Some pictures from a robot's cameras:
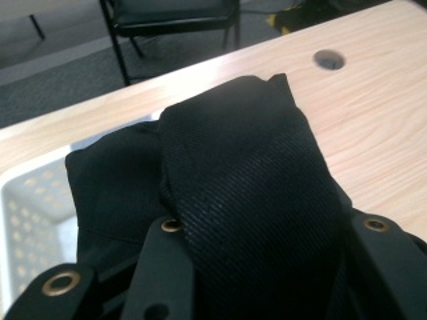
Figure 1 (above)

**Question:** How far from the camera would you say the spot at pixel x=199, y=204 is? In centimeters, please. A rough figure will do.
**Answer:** The camera is 7 cm from the spot at pixel x=199, y=204.

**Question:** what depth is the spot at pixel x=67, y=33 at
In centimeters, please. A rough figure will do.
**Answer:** Close to 158 cm.

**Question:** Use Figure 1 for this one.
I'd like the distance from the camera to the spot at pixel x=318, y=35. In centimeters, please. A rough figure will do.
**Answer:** The camera is 48 cm from the spot at pixel x=318, y=35.

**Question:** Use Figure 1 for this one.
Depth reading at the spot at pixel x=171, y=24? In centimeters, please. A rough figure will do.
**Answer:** That's 93 cm.

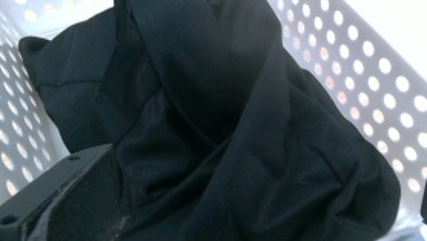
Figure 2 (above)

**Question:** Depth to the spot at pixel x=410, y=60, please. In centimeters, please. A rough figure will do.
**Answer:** Its depth is about 17 cm.

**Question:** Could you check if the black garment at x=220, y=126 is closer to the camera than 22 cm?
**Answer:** yes

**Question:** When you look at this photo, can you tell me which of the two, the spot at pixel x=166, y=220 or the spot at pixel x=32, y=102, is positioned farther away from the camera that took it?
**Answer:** The spot at pixel x=32, y=102.

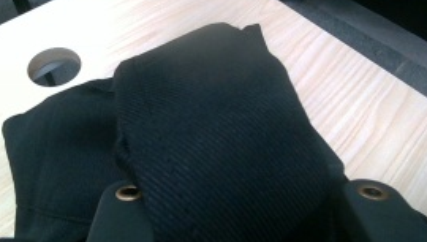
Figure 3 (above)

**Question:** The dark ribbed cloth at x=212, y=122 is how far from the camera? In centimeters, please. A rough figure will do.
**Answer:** 8 cm, roughly.

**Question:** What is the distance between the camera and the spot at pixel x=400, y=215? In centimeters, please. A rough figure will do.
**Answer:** That's 7 cm.

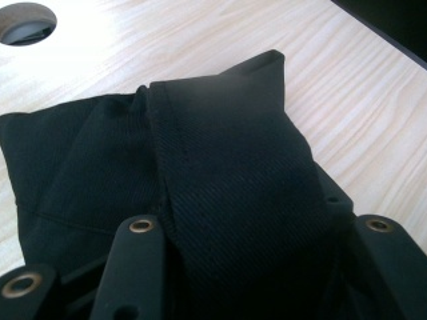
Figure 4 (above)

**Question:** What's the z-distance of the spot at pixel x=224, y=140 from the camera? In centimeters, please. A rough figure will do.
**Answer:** Approximately 8 cm.

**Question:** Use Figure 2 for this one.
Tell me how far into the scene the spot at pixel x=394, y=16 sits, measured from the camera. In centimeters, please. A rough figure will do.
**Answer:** Depth: 31 cm.

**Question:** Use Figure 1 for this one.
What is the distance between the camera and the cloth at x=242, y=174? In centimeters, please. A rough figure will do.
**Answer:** The camera is 7 cm from the cloth at x=242, y=174.

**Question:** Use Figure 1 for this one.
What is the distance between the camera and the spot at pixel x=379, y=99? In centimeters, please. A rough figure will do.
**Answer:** Approximately 40 cm.

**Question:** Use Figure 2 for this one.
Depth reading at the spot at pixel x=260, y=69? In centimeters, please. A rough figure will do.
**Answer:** It's 17 cm away.

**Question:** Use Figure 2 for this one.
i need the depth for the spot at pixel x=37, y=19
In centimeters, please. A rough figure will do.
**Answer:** Close to 29 cm.

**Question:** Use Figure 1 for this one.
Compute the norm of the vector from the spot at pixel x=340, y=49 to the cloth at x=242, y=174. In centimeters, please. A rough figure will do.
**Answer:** My estimate is 47 cm.

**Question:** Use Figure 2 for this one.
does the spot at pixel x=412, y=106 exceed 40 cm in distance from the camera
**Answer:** no

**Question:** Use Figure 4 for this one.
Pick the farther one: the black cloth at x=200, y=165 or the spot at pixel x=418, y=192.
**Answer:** The spot at pixel x=418, y=192, I'd say.

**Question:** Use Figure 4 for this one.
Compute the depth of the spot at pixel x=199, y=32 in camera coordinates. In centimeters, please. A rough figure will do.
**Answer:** It's about 25 cm away.

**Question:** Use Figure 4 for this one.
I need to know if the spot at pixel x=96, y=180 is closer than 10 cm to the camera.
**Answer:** no

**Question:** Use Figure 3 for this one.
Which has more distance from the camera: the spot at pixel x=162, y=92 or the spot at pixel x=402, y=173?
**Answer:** The spot at pixel x=402, y=173 is more distant.

